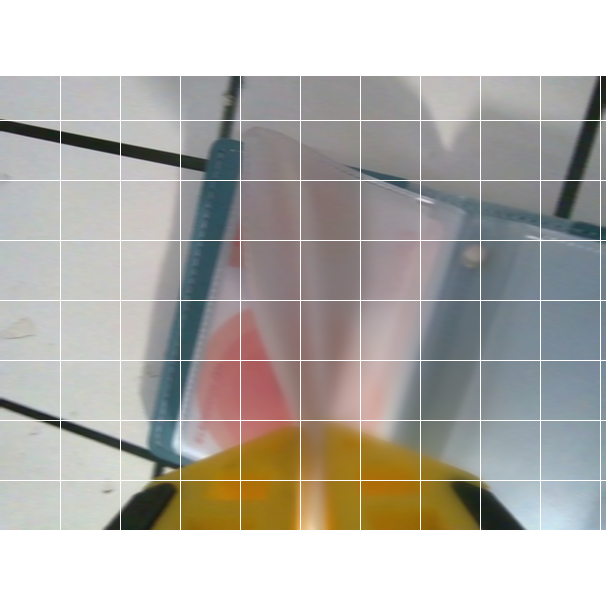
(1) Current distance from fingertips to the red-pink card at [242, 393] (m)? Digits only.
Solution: 0.028
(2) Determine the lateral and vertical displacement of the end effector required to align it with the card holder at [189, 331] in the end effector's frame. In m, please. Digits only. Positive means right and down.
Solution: -0.037, -0.013
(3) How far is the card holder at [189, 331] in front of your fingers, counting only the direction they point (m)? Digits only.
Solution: 0.033
